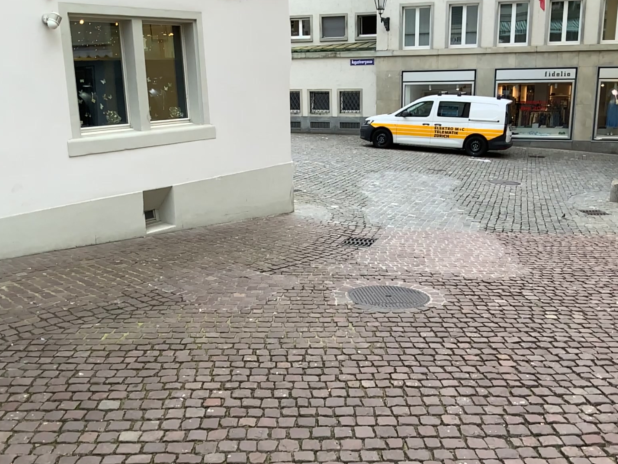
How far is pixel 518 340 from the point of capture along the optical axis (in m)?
4.42

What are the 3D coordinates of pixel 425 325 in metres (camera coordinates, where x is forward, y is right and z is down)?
(4.74, 0.87, 0.70)

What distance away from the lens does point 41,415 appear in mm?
3259

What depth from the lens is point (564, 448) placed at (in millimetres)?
2969

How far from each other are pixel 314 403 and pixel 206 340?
122 cm

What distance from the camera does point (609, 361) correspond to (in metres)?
4.02

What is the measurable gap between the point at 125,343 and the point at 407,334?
76.7 inches

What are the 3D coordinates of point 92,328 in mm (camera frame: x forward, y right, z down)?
(4605, -1547, 690)

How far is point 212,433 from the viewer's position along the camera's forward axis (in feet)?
10.2

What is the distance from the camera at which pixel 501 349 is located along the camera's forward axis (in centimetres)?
426

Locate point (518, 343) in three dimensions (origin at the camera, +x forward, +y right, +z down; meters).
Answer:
(4.36, 1.44, 0.77)

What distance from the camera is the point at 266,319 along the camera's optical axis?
4.86 metres

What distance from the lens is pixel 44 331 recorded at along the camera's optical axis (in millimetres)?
4526

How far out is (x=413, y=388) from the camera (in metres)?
3.63
